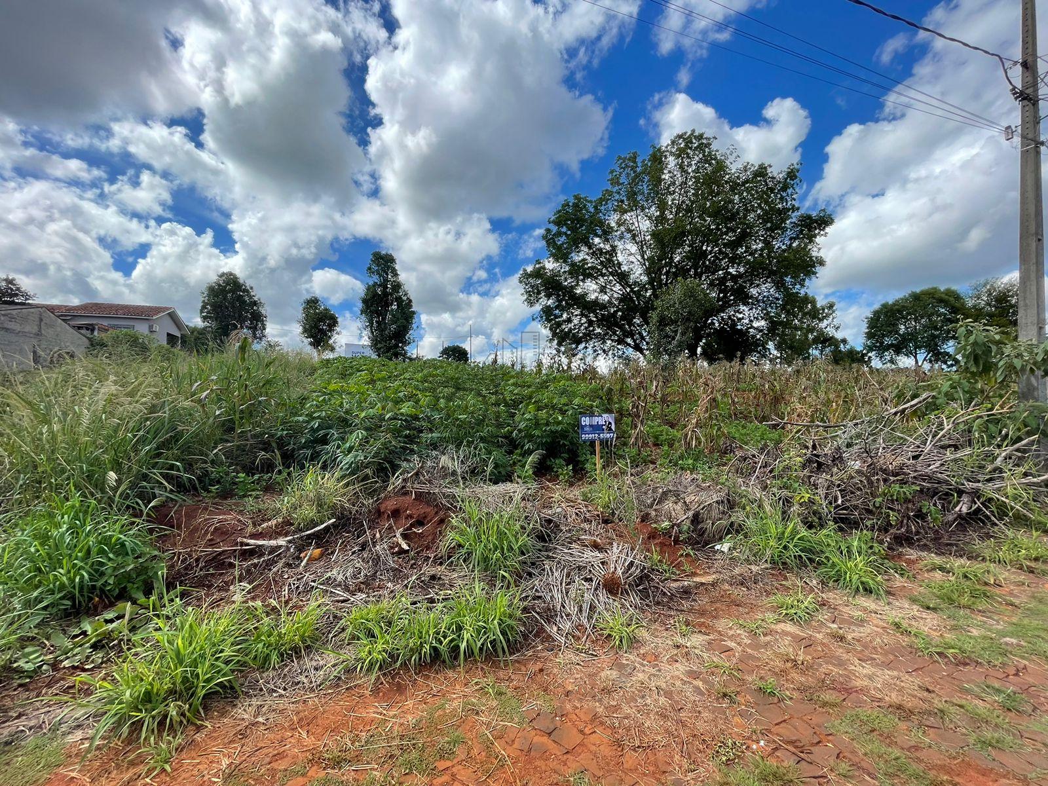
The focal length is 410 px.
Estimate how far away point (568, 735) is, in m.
1.555
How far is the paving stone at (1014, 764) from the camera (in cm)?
144.9
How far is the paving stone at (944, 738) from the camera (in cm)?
154.2
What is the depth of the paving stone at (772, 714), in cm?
166.1
